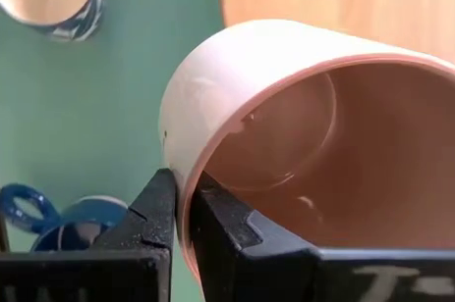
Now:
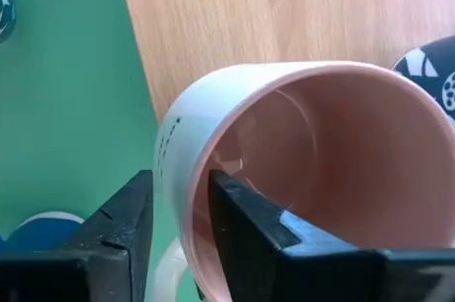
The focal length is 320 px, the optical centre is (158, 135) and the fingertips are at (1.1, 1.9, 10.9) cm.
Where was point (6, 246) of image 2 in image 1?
[61, 219]
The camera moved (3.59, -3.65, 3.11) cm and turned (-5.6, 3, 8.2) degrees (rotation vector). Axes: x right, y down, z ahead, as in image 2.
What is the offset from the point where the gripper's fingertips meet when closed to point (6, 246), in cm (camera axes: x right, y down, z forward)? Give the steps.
Same point in image 1: (61, 219)
Lens distortion: small
Corrected for the turn = (61, 219) rotated by (5.6, -3, -8.2) degrees = (56, 201)
Parallax in x = 56 - 6 = 50 px
Pixels from centre = 56 - 158 = -102 px
Depth = (focal length * move right - pixels from centre * move ahead) / parallax = (320 * 3.59 - (-102) * 3.11) / 50 = (1148.8 - (-317.22)) / 50 = 1466.02 / 50 = 29.3 cm
Right of the camera ≈ -14.1 cm
Down from the camera ≈ 10.4 cm
Offset = (right, down, depth) - fingertips = (-14.1, 10.4, 29.3) - (1.1, 1.9, 10.9) = (-15.2, 8.5, 18.4) cm
Between the fingers? no
